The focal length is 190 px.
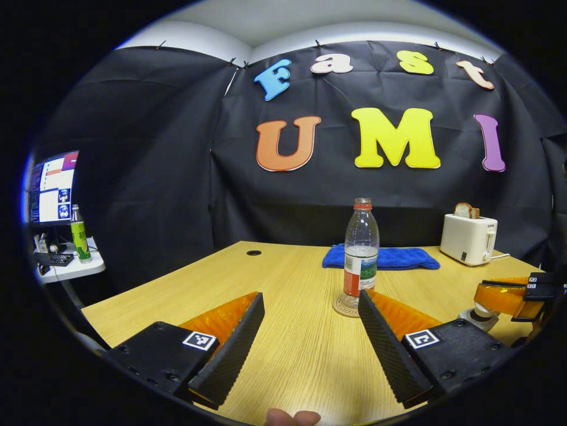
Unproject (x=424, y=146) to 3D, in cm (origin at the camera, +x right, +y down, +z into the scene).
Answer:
(49.8, -28.5, 50.4)

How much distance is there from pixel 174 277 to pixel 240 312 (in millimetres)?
412

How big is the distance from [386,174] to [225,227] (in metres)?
0.72

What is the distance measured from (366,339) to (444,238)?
1.682 feet

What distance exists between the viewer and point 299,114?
0.70m

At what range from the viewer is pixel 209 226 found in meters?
0.82

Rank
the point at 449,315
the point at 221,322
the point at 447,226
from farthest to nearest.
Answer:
the point at 447,226
the point at 449,315
the point at 221,322

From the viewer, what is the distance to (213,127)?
82.5 centimetres

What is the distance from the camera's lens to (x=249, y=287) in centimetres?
38.1

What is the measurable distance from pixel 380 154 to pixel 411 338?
666mm

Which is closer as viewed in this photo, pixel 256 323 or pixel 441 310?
pixel 256 323

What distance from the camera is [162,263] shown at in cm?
63.5

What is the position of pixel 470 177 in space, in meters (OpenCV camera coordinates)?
(0.702, -0.168, 0.440)

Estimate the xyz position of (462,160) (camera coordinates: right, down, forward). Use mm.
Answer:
(668, -244, 445)

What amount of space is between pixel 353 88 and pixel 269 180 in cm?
58.2

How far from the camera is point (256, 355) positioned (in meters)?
0.17

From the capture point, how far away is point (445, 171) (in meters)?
0.48

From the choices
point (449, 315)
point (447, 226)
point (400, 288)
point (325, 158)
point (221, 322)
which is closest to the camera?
point (221, 322)

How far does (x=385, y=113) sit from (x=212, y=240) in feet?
3.12

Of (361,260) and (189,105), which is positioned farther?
(189,105)

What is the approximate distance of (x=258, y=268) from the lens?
1.619 ft

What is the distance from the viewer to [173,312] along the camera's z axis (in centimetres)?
25.5
